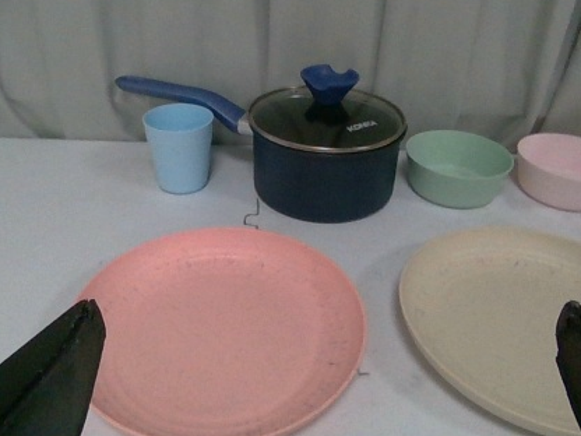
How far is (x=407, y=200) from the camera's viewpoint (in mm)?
631

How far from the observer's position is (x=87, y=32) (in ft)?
2.019

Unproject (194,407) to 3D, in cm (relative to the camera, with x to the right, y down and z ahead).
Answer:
(-6.6, 13.0, 38.8)

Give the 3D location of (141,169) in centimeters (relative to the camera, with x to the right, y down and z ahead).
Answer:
(-18.0, -5.8, 66.5)

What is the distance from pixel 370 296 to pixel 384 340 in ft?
0.170

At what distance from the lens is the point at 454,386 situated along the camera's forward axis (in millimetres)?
398

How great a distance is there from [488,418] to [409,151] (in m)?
0.331

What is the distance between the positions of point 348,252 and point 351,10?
0.269 metres

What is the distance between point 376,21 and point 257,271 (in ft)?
1.039

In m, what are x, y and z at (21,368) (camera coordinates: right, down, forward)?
(-0.038, 0.021, 0.079)

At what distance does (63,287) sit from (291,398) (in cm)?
23.4

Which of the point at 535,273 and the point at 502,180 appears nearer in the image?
the point at 535,273

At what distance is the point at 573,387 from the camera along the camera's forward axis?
98mm

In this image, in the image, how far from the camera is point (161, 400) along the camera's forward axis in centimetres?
39.1

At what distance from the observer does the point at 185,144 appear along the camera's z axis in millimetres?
583

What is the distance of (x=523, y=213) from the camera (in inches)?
24.36

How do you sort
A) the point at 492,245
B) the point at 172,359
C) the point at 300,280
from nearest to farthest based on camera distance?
the point at 172,359
the point at 300,280
the point at 492,245

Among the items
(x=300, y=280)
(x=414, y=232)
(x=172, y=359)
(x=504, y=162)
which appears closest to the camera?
(x=172, y=359)

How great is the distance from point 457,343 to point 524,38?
0.384 m

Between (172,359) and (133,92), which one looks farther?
(133,92)

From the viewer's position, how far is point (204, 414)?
15.12 inches

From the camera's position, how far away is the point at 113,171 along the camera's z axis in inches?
25.95
